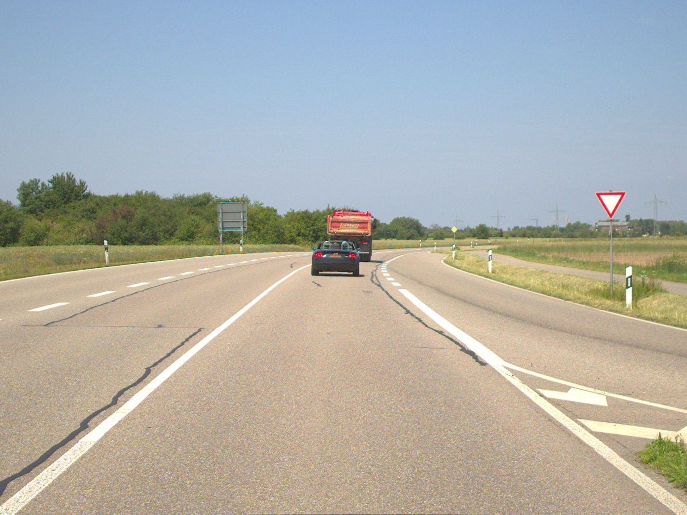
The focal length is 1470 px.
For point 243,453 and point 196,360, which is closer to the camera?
point 243,453

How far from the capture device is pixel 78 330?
71.5 ft

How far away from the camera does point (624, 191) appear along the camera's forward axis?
40.3m

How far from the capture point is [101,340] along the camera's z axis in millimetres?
19653

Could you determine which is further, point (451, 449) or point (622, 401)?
point (622, 401)

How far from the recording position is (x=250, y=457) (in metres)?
9.90

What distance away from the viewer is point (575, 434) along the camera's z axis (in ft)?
37.3

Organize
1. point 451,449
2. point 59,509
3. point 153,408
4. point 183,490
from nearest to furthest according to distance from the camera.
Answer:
point 59,509 → point 183,490 → point 451,449 → point 153,408

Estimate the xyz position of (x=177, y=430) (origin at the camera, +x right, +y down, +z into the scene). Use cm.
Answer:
(-127, 131, 1123)

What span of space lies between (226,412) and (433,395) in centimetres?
245

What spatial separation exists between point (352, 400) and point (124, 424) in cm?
257

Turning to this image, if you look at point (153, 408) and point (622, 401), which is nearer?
point (153, 408)

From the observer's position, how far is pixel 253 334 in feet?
70.5

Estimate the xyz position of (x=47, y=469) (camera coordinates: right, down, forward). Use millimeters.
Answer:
(-1862, 1328, 9269)

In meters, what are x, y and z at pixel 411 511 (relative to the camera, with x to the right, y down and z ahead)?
(0.38, 1.40, 8.14)

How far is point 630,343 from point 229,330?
5993 millimetres

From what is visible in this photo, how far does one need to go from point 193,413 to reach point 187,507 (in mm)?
4084

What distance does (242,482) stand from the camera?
907 cm

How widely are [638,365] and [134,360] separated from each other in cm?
609

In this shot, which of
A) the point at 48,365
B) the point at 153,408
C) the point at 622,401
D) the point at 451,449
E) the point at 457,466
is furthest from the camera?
the point at 48,365

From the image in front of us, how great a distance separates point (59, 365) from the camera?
53.1 feet

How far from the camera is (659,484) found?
30.1 feet

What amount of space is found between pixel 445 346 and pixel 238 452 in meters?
9.68
